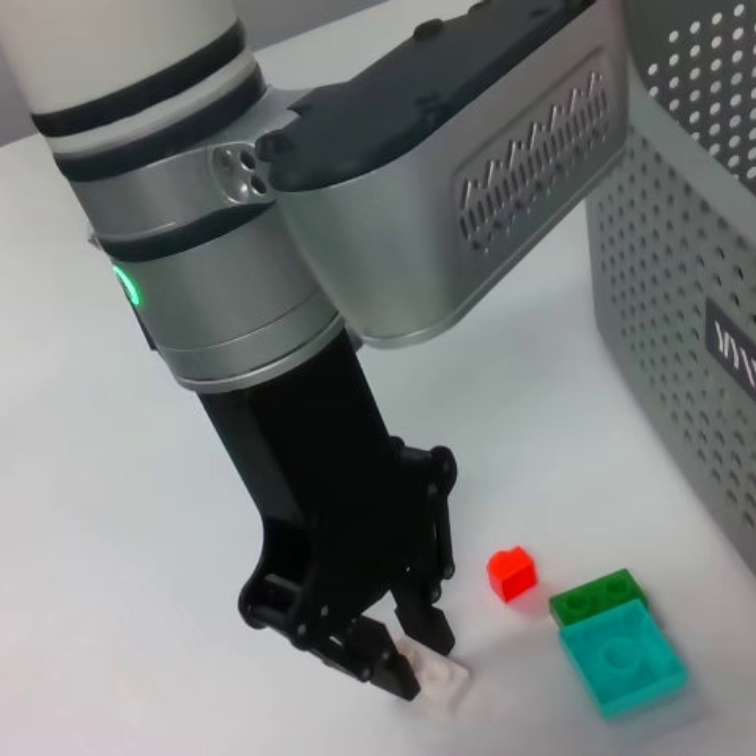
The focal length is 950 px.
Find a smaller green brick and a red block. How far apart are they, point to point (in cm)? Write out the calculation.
Smaller green brick: pixel (610, 591), depth ≈ 35.3 cm
Red block: pixel (512, 567), depth ≈ 36.3 cm
Gap in the image plane ≈ 3.4 cm
Depth gap = 36.3 − 35.3 = 1.0 cm
Distance = √(gap in the image plane² + depth gap²) = √(3.4² + 1.0²) = 3.5 cm
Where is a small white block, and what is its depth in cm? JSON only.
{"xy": [441, 681], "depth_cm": 35.3}
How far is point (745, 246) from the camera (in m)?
0.262
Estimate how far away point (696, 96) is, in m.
0.427
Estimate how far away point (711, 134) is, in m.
0.444
